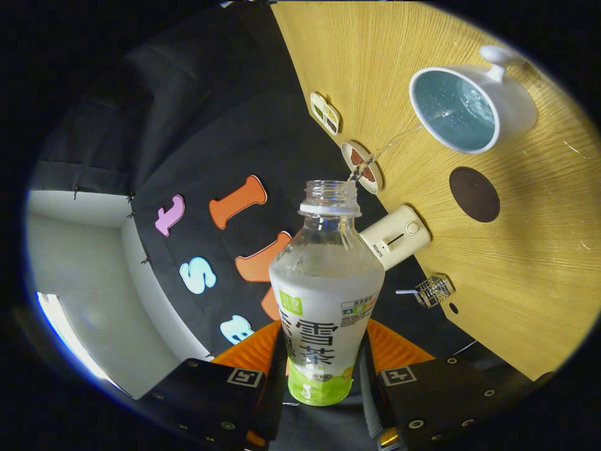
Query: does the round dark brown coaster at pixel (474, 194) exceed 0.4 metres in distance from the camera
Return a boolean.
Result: false
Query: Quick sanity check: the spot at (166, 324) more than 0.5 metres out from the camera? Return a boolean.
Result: true
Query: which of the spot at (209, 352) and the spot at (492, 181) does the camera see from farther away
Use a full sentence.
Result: As for the spot at (209, 352) and the spot at (492, 181), the farther away is the spot at (209, 352).
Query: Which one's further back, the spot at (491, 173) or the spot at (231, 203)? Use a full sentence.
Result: Given the spot at (491, 173) and the spot at (231, 203), the farther one from the lens is the spot at (231, 203).
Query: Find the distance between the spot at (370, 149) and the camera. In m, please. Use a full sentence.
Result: The spot at (370, 149) has a depth from the camera of 0.498 metres.
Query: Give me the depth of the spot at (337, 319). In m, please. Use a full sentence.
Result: In this image, the depth of the spot at (337, 319) is roughly 0.086 metres.
